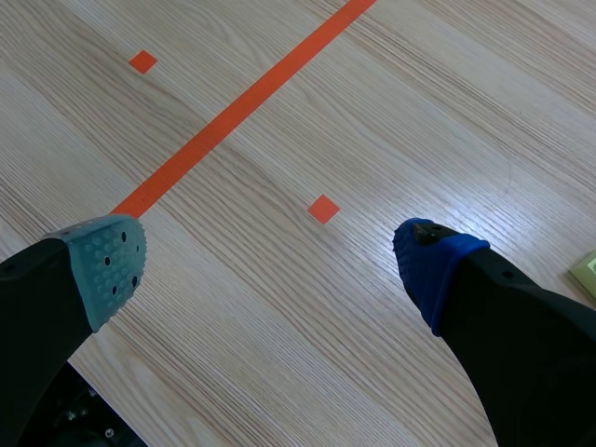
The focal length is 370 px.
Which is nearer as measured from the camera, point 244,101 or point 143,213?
point 143,213

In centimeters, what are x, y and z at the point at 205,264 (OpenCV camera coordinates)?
(-7.7, 3.4, 28.4)

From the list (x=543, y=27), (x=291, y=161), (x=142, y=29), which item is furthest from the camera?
(x=543, y=27)

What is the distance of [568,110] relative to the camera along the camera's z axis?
1.158ft

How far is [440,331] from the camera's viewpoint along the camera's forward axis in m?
0.105

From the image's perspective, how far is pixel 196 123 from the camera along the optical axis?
0.323 metres

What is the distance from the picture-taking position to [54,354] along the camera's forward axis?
85mm

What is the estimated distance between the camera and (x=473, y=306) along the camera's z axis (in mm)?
86

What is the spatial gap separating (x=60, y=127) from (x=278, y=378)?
0.281 meters

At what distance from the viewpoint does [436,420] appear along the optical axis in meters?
0.258

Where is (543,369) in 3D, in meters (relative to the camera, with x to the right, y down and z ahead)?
(0.044, 0.027, 0.067)

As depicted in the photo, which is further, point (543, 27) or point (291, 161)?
point (543, 27)

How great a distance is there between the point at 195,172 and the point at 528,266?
0.290 metres

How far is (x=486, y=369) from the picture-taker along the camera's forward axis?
83 millimetres

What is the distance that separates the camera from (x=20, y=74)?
12.94 inches

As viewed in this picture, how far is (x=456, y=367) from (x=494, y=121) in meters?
0.228

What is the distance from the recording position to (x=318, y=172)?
315mm

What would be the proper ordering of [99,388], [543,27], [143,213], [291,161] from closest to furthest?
[99,388] < [143,213] < [291,161] < [543,27]

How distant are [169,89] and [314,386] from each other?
28.3cm

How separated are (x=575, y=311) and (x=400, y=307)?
226 millimetres

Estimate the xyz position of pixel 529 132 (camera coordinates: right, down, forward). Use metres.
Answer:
(0.214, -0.085, 0.342)

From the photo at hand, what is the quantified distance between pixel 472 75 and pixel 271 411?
35.4cm

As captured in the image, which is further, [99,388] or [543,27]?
[543,27]
